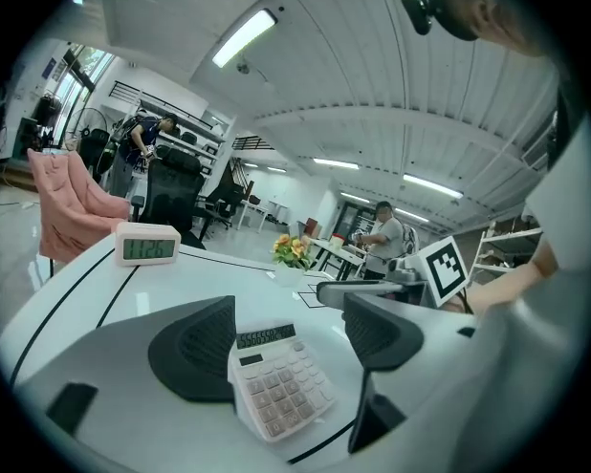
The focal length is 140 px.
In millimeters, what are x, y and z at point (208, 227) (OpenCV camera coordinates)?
(-1735, -159, 2632)

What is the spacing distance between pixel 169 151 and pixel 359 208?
5.101 m

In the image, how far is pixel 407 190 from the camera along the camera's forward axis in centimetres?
341.7

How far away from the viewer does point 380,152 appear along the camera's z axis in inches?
100.17

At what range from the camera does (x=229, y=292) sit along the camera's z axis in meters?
0.294

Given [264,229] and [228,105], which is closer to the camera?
[228,105]

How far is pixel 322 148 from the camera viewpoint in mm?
3417

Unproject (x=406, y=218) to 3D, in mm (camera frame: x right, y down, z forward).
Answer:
(4074, -621, 4515)

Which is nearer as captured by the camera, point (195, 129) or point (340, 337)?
point (340, 337)

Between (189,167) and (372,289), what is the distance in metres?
1.493

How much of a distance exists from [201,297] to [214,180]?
3.409 metres

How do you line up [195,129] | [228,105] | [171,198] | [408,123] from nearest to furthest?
[171,198], [408,123], [195,129], [228,105]

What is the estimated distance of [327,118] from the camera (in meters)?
2.005

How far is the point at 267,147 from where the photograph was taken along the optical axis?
467.5cm

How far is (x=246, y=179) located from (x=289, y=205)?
2.243m

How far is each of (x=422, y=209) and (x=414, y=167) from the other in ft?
8.091

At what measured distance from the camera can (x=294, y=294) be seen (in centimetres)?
39.7

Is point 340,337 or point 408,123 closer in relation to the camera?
point 340,337

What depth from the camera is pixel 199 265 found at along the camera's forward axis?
329 mm

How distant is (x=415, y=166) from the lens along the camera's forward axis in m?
2.333

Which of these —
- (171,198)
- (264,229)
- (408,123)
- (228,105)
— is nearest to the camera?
(171,198)

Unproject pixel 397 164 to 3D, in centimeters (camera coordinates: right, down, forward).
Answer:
(230.0, -158.3, 263.9)

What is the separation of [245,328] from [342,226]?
16.615 ft
